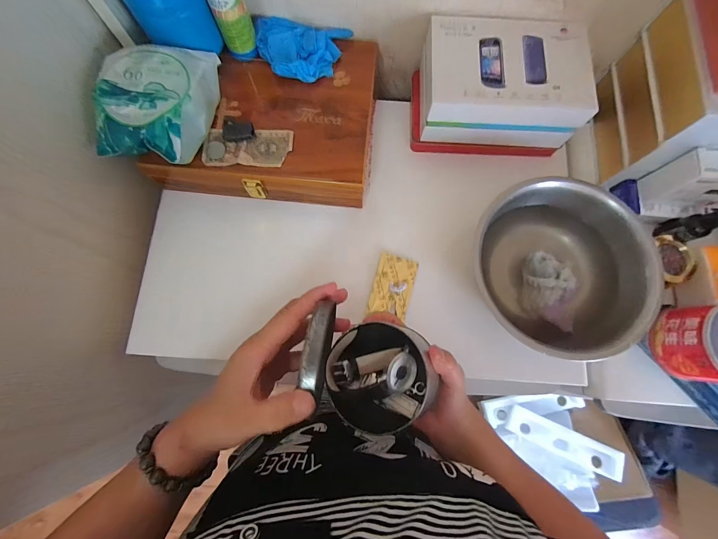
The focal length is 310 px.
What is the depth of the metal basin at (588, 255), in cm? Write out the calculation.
Edges: (474, 268), (662, 268)
Real size ≈ 22.7 cm
Size in the image = 662 - 474 = 188 px
Depth = focal length * real size / size in the image = 310 * 22.7 / 188 = 37.4 cm
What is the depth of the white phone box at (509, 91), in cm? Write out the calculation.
Edges: (419, 81), (595, 81)
Real size ≈ 22.5 cm
Size in the image = 595 - 419 = 176 px
Depth = focal length * real size / size in the image = 310 * 22.5 / 176 = 39.6 cm
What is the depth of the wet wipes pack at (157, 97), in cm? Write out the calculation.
Edges: (93, 99), (220, 99)
Real size ≈ 14.6 cm
Size in the image = 220 - 93 = 127 px
Depth = focal length * real size / size in the image = 310 * 14.6 / 127 = 35.6 cm
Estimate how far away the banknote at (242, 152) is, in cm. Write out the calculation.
Edges: (202, 148), (292, 148)
Real size ≈ 11.0 cm
Size in the image = 292 - 202 = 90 px
Depth = focal length * real size / size in the image = 310 * 11.0 / 90 = 37.9 cm
